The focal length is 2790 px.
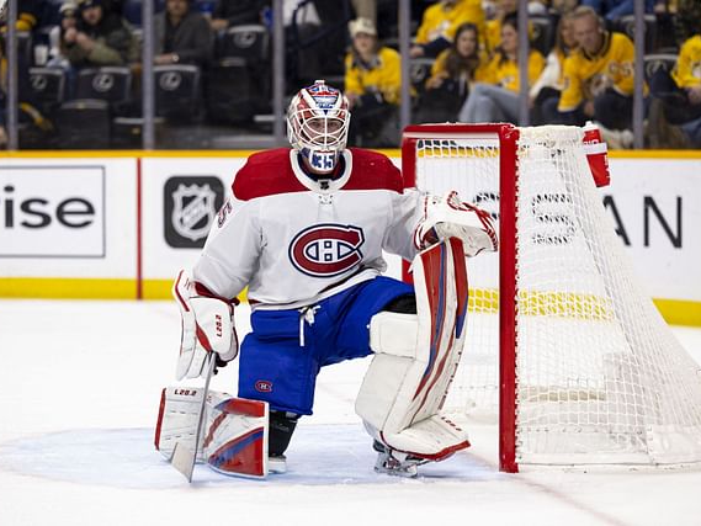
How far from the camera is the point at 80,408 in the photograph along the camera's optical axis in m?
9.00

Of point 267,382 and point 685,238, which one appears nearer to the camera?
point 267,382

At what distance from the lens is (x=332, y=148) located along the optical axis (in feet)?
23.0

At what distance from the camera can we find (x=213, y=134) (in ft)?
51.7

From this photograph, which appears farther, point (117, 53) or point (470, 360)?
point (117, 53)

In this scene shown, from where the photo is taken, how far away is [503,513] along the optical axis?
617cm

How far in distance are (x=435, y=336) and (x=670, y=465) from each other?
2.47 feet

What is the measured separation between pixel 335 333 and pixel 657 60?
717 cm

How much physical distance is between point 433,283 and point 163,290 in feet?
27.9

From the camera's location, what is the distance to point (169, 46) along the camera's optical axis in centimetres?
1577

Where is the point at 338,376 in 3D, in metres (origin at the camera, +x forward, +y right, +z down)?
(10.43, -0.05, 0.42)

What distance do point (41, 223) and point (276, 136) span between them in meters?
1.40

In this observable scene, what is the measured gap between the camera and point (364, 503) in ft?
20.8

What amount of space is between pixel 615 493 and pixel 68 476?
4.54ft

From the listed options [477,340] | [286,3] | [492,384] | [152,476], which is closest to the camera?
[152,476]

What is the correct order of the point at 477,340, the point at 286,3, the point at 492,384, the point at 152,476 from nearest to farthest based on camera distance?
the point at 152,476 < the point at 492,384 < the point at 477,340 < the point at 286,3

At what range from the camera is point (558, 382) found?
329 inches

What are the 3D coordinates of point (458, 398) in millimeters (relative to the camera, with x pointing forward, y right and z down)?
(8933, 348, 434)

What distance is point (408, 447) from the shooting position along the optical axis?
678cm

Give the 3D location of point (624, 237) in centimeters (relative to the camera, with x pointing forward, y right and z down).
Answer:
(1344, 132, -12)

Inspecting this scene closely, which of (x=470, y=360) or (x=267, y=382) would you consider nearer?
(x=267, y=382)

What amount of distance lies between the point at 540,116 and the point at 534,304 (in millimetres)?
6779

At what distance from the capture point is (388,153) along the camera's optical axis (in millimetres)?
14601
